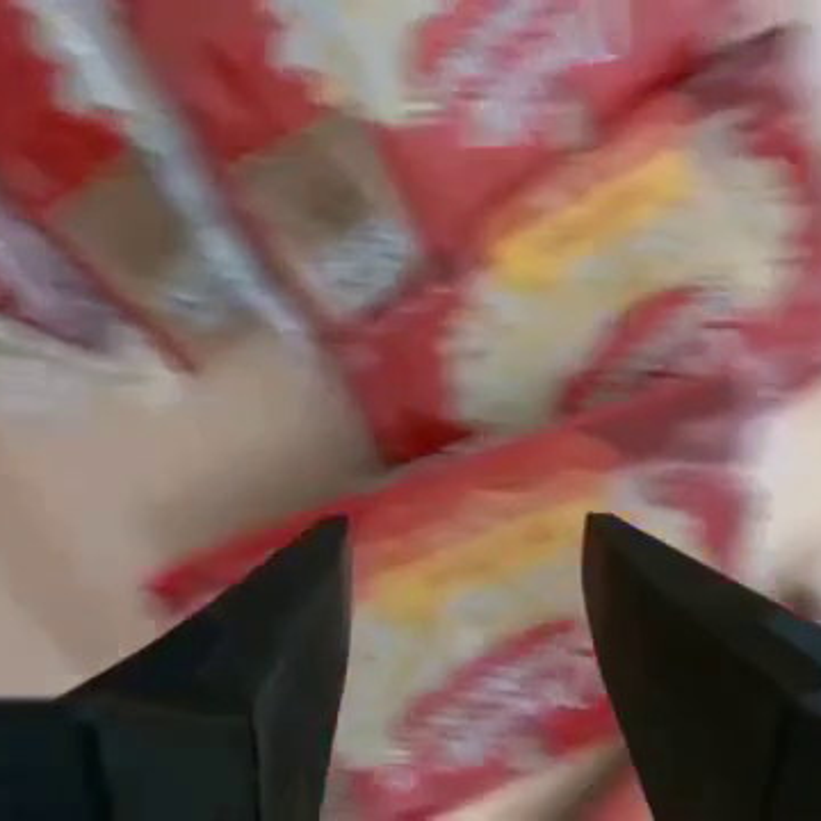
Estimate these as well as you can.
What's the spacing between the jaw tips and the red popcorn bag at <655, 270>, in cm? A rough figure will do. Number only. 13
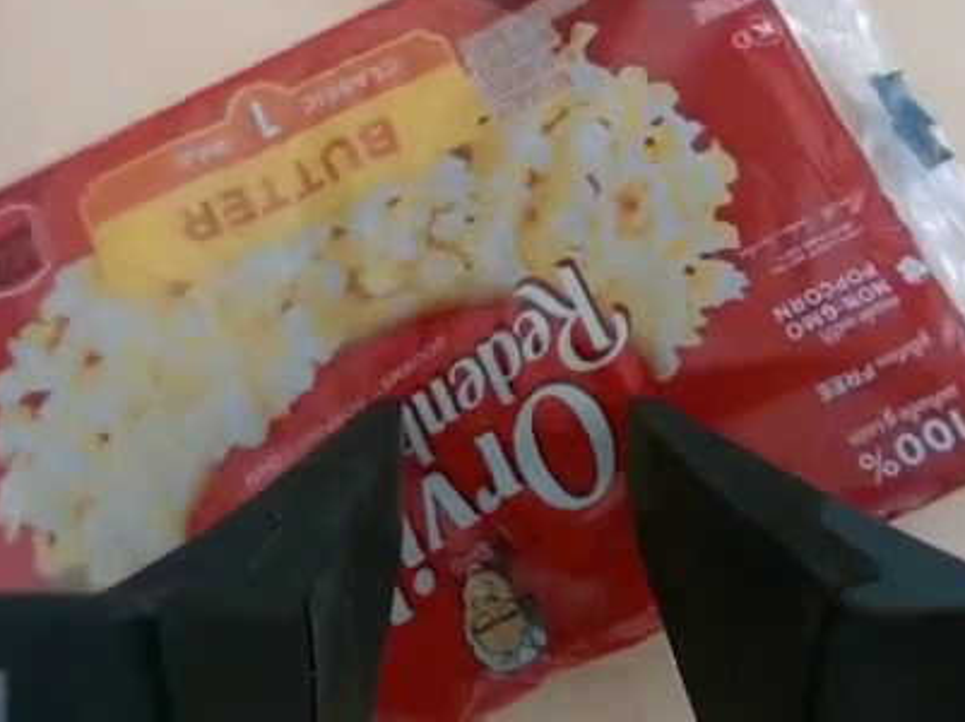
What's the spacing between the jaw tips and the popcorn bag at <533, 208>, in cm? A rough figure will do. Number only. 3
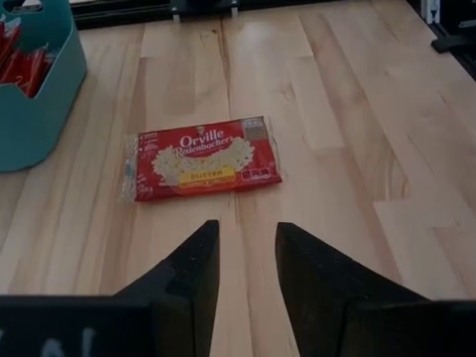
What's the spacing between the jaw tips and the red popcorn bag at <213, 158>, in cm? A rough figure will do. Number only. 26
